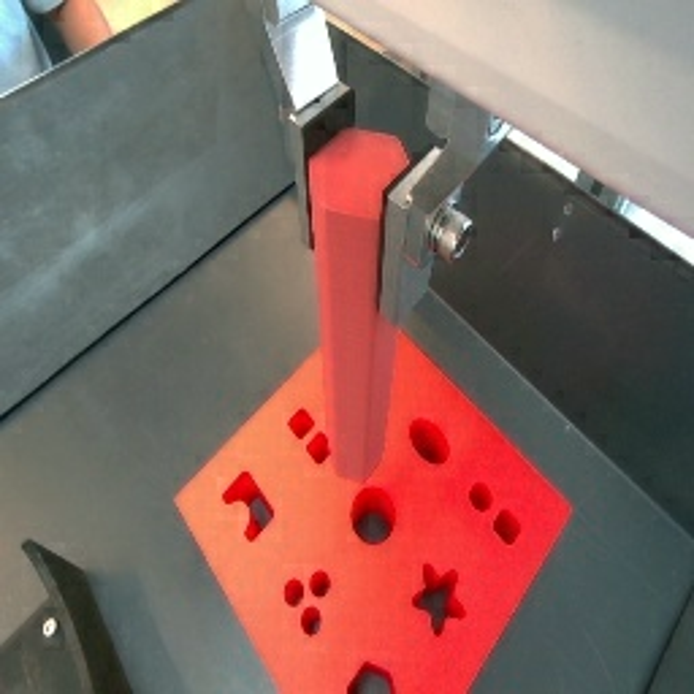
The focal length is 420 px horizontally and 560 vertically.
### Guess how far pixel (261,492) is from the lens.
The camera is separated from pixel (261,492) by 0.349 meters.

### How far off is pixel (193,33) from whoever took this picture?
Pixel (193,33) is at a depth of 0.511 meters.

### Of pixel (136,651) and pixel (456,670), is the latter farther from the camera? Write 1 for yes and 0 for no.
0

### distance camera pixel (201,33)
The z-distance from the camera to pixel (201,33) is 0.515 meters.

